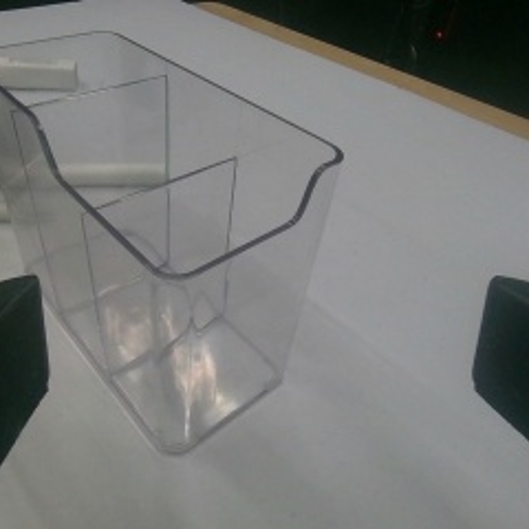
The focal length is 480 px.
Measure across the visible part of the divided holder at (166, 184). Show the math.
True size ≈ 15.0 cm
Opposite edges: (55, 38), (286, 355)
Size in pixels = √((286 − 55)² + (355 − 38)²) = 392 px
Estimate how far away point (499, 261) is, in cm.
26.2
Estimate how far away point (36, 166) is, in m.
0.147
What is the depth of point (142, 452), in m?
0.169
